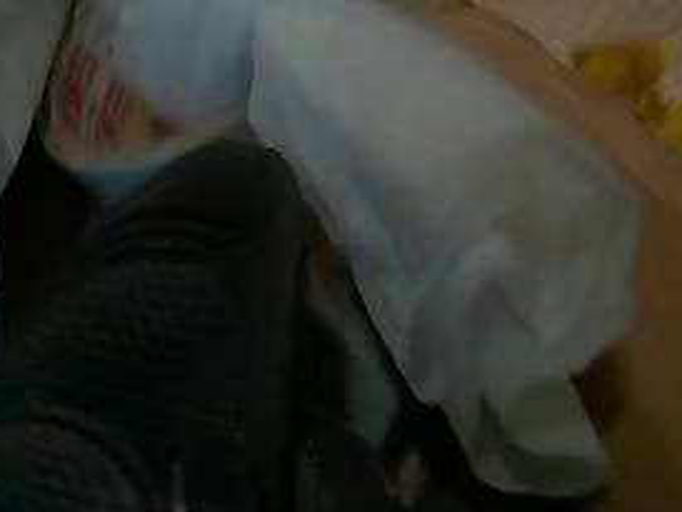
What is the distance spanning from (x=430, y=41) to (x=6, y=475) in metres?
0.07

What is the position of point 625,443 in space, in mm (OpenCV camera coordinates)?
(32, 21, 121)

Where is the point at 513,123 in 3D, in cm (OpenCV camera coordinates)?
(1.8, -1.4, 11.4)

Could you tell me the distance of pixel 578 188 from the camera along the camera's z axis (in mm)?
110

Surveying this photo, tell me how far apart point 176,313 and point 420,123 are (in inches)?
1.38

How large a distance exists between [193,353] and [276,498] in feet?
0.07

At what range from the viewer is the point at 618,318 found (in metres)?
0.11

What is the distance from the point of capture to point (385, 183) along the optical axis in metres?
0.12

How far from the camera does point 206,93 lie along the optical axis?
0.16 meters

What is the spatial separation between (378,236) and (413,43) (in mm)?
28

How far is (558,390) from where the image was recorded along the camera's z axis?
0.12 m

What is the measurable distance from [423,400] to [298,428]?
2.2 centimetres

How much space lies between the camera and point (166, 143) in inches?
6.69

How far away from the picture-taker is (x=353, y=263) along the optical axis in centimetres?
12.4

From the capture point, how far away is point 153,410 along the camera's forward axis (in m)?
0.10

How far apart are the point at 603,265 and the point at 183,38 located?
0.262 feet

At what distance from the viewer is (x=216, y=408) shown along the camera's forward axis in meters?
0.10

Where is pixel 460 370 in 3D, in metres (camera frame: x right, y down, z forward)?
(0.013, 0.012, 0.113)
